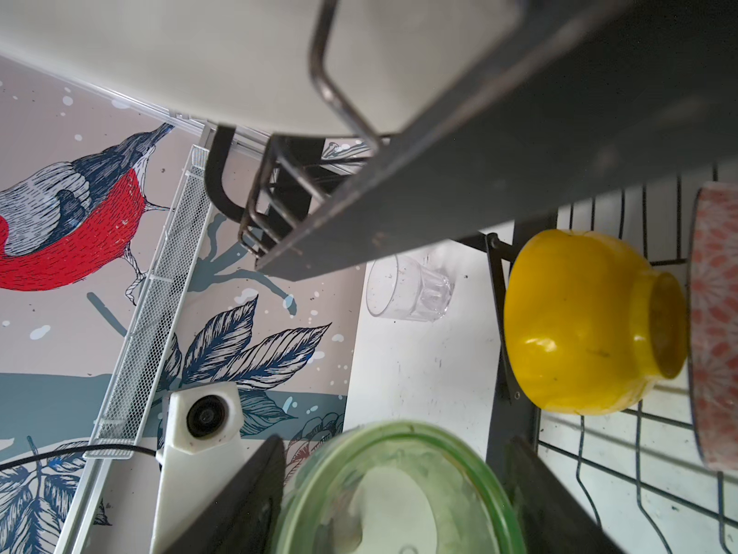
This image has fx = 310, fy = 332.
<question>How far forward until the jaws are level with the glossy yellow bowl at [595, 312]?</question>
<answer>6.6 centimetres</answer>
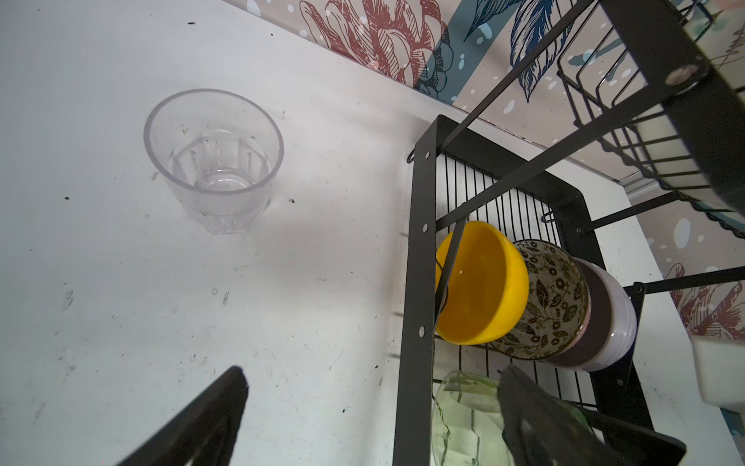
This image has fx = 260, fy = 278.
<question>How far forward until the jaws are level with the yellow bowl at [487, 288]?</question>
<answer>14.1 centimetres</answer>
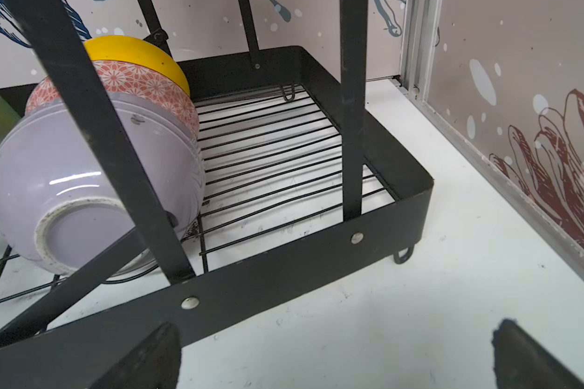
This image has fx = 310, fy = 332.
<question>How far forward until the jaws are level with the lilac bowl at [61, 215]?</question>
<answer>7.0 centimetres</answer>
